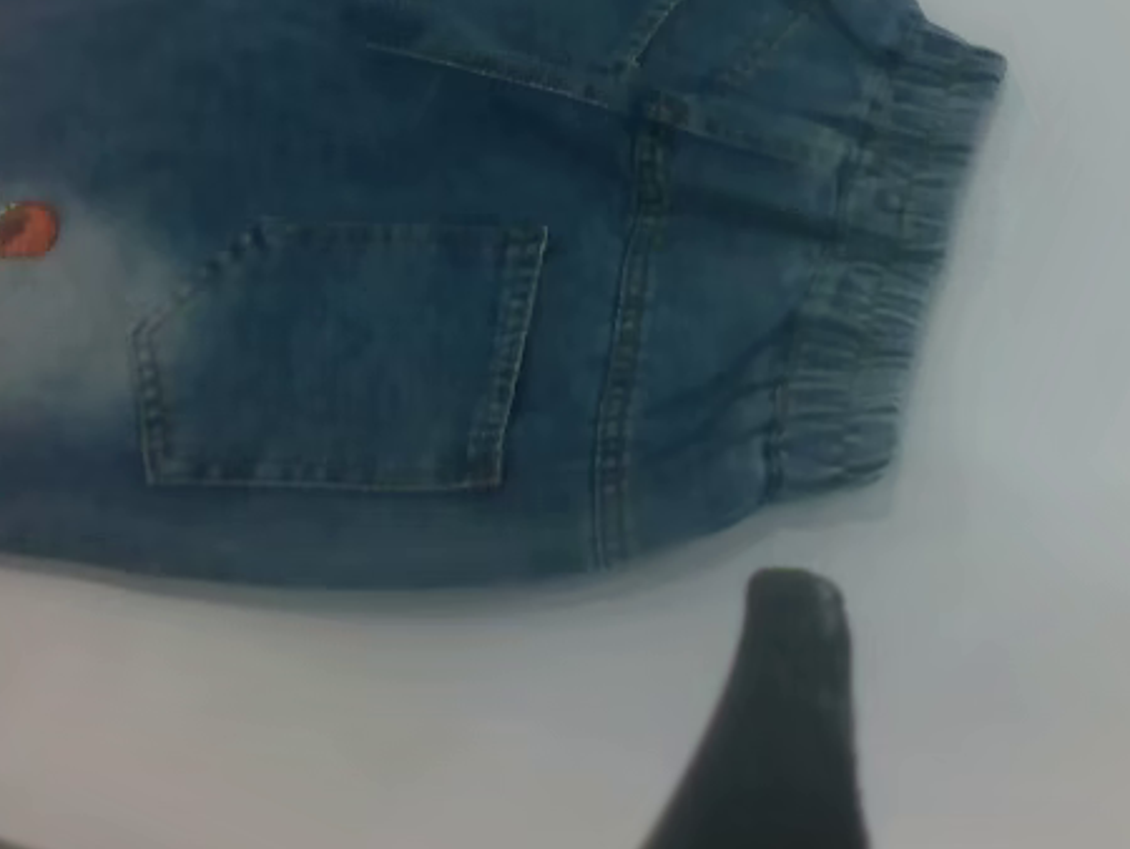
Prompt: How wide is the waistband, for grasping purposes in inches?
Response: 1.5 inches.

Prompt: If I'm looking through this camera, how far away is the waistband in inches?
Response: 20.8 inches.

